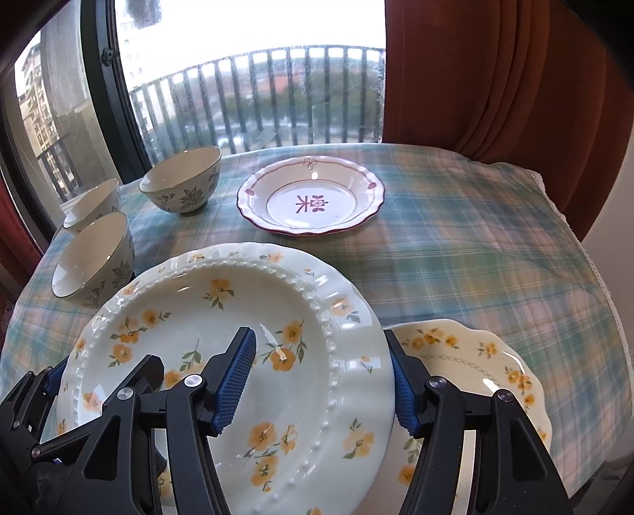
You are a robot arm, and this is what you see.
[request] nearer the camera? the surface at [423, 435] or the smaller flowered plate seen at [476, 365]
[reply] The surface at [423, 435]
[request] Which sits in front relative to the camera, the red-patterned dish seen at [313, 198] or the plaid tablecloth seen at [456, 246]?
[reply] The plaid tablecloth
[request] From the camera, how far is the yellow-flowered plate seen at [246, 317]?
[reply] 14.7 centimetres
[request] Measure the plaid tablecloth seen at [456, 246] to the yellow-flowered plate seen at [246, 317], straight line.
[reply] 24.1 centimetres
